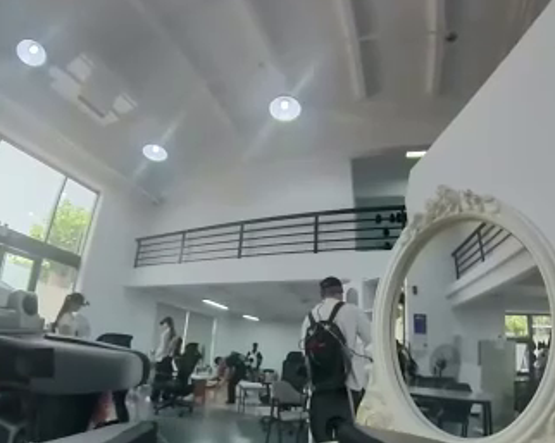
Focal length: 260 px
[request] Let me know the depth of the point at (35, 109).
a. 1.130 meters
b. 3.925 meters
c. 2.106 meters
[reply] b. 3.925 meters
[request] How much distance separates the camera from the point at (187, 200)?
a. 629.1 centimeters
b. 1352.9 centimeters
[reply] a. 629.1 centimeters
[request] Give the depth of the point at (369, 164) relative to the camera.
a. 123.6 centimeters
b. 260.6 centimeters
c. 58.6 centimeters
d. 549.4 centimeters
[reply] d. 549.4 centimeters
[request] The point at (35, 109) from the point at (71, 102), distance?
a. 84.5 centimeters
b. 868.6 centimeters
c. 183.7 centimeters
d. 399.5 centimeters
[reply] a. 84.5 centimeters
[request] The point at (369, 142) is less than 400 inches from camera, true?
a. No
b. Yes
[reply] b. Yes
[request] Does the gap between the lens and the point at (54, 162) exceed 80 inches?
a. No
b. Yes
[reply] b. Yes
